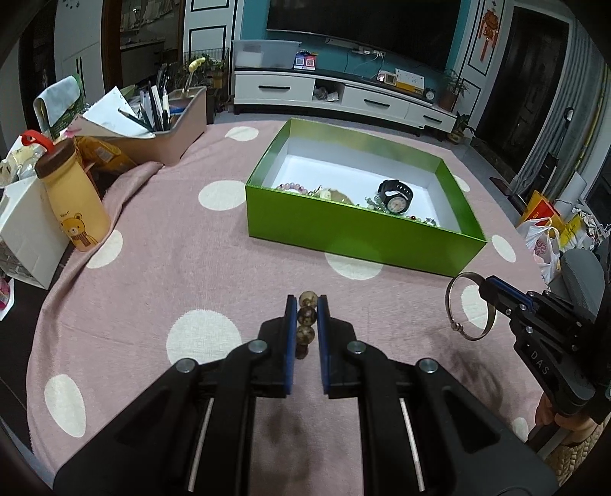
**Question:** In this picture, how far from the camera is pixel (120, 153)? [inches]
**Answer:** 10.8 inches.

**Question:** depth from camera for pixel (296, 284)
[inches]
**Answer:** 9.2 inches.

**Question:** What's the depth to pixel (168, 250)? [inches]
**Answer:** 9.3 inches.

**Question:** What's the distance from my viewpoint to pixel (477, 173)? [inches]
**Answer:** 65.1 inches.

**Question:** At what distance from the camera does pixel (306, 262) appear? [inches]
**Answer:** 10.0 inches.

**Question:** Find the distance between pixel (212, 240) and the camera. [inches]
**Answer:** 10.0 inches.

